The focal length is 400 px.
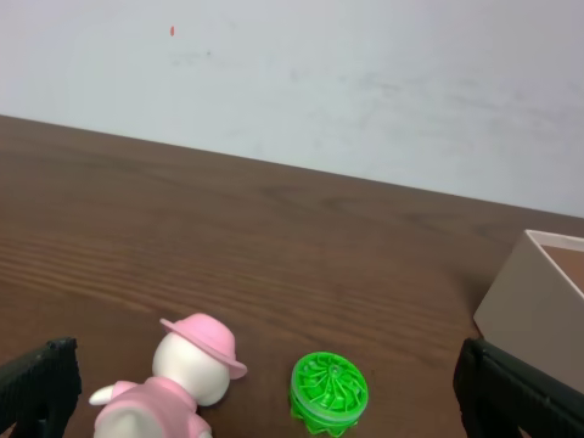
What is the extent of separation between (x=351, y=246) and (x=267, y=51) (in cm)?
28.2

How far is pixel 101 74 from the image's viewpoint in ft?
1.825

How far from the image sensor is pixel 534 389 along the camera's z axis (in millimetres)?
72

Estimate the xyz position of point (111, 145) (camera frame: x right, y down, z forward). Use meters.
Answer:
(-0.271, -0.110, 0.573)

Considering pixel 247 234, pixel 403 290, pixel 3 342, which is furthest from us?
pixel 247 234

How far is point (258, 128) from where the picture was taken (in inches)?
22.96

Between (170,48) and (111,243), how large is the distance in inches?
11.87

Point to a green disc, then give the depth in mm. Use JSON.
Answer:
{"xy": [329, 389], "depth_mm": 256}

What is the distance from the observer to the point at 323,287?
385 millimetres

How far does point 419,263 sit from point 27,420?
42.2 centimetres

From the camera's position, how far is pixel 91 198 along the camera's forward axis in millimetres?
439

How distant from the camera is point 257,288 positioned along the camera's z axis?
1.198 ft

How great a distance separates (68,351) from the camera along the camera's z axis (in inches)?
3.48

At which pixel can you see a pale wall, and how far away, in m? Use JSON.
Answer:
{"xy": [357, 85], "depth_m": 0.542}

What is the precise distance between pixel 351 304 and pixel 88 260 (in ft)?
0.808

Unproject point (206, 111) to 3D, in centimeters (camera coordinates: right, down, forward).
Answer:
(-12.7, -15.9, 57.5)

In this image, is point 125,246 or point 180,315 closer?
point 180,315

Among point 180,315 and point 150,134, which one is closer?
point 180,315

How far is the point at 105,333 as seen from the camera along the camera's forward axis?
0.944ft
